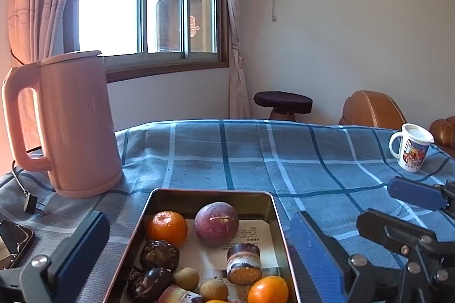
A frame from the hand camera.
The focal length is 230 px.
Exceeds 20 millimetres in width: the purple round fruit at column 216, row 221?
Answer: Yes
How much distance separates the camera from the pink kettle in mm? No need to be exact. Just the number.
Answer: 321
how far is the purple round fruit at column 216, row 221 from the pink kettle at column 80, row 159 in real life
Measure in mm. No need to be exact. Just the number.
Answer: 232
